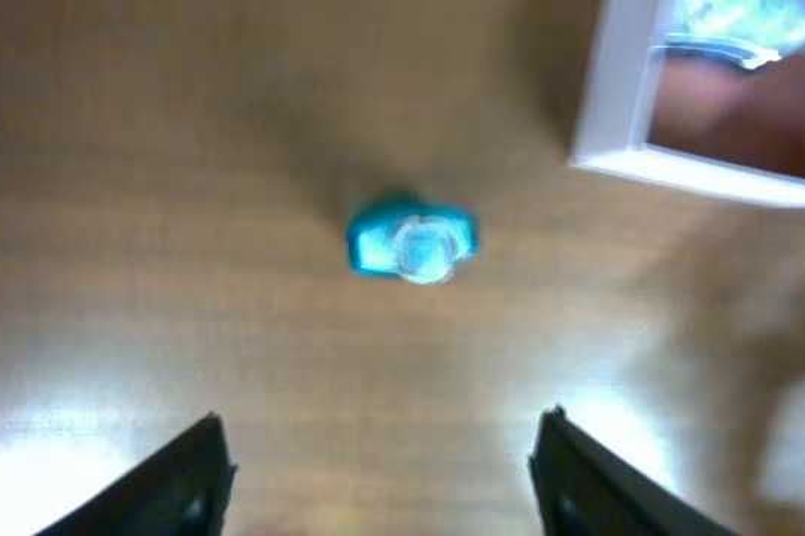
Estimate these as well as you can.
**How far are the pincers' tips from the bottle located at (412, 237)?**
About 14.0cm.

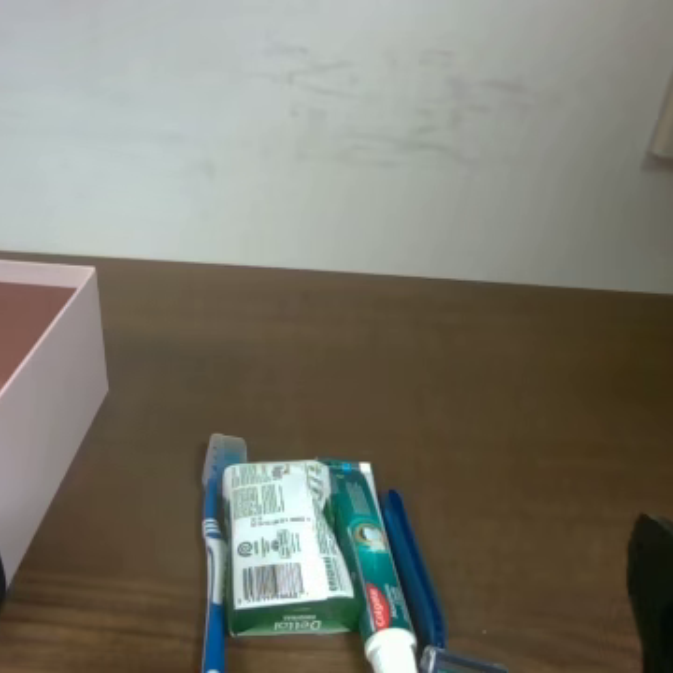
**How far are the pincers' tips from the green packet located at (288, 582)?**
About 17.6cm.

